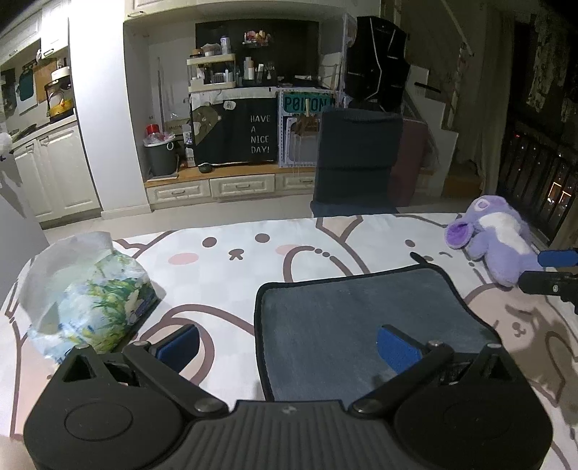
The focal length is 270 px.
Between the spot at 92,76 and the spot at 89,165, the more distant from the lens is the spot at 89,165.
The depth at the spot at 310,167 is 1.95 m.
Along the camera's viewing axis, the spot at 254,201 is 2.05 m out.
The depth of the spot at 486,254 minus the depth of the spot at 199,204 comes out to -1.60 m.
